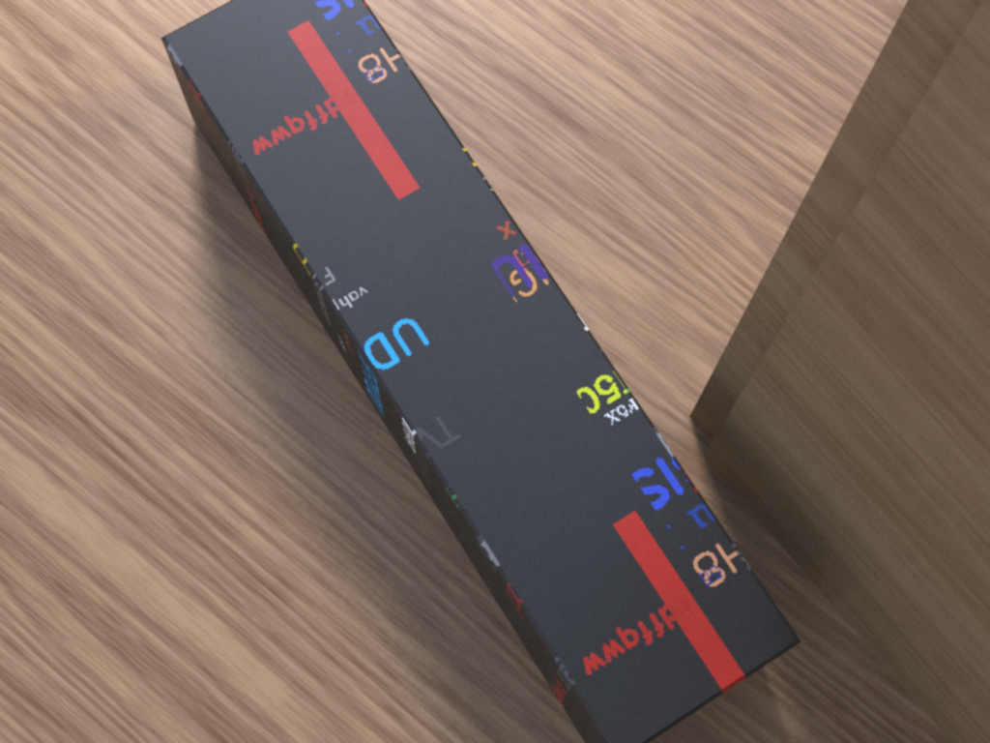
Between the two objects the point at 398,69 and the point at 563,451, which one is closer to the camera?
the point at 563,451

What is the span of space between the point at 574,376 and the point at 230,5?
0.363ft

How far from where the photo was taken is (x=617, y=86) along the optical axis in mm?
368

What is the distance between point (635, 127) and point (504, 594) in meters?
0.123

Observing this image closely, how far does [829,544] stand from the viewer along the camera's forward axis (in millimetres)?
307

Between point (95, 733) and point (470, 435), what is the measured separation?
10.5cm

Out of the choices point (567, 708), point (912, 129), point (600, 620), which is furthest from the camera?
point (567, 708)

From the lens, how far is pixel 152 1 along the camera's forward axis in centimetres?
37.3

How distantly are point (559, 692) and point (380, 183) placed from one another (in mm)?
112

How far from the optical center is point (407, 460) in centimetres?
33.9

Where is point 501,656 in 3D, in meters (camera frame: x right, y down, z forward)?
(0.001, 0.062, 0.328)

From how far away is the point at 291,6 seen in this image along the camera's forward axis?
327 millimetres

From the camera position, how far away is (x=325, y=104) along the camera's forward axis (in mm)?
321

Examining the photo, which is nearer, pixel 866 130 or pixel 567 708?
pixel 866 130

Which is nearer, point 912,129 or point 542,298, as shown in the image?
point 912,129

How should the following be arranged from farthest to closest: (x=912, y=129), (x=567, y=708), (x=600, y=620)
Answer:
(x=567, y=708), (x=600, y=620), (x=912, y=129)

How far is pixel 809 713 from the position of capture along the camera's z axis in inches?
12.81

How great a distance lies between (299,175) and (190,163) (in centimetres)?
5.5

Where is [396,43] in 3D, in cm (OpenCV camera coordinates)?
(-2.4, -8.0, 37.0)

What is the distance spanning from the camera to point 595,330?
350 millimetres

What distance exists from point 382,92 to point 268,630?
4.65 inches

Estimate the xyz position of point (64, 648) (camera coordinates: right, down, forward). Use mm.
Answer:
(-93, 60, 327)

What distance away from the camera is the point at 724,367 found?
303 mm
